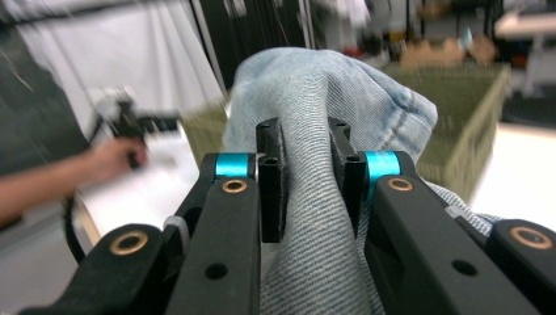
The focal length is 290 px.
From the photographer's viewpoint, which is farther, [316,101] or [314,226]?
[316,101]

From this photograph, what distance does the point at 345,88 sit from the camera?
147 millimetres

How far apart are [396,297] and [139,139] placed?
1.870 ft

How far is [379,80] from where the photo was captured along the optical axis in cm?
16.5

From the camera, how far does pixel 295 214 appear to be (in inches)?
3.48

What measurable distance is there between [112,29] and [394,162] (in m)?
1.99

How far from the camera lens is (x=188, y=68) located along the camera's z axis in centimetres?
198.4

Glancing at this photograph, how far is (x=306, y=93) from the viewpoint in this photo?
122 mm

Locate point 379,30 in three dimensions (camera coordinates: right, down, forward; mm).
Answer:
(1131, -1400, 3150)

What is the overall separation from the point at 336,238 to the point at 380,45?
133.34 inches

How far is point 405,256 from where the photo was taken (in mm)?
60

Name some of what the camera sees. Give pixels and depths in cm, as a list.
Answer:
- denim (315, 131): 10.3 cm

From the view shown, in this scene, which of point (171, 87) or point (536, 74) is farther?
point (171, 87)

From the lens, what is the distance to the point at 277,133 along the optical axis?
10.7 cm

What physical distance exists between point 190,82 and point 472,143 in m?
1.99

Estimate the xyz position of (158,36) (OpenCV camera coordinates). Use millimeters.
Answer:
(-763, -770, 1806)

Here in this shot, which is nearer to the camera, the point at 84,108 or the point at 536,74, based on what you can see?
the point at 536,74

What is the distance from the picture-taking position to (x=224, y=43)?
6.887 feet
